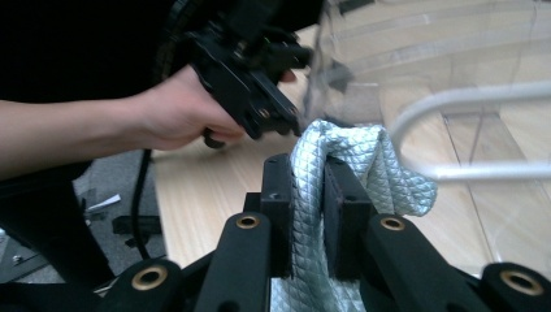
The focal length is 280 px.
<question>Is the cloth located at (363, 161) at a shallower depth than the surface at (441, 150)? (yes/no)</question>
<answer>yes</answer>
<question>Depth difference? the surface at (506, 248) vs. the surface at (330, 191). [centimetres] Roughly is fine.</question>
<answer>Depth-wise, the surface at (506, 248) exceeds the surface at (330, 191) by 10 cm.</answer>
<question>How far does the surface at (513, 159) lie from the point of view of this shot? [centimetres] Roughly is fine.</question>
<answer>The distance between the lens and the surface at (513, 159) is 23 cm.</answer>
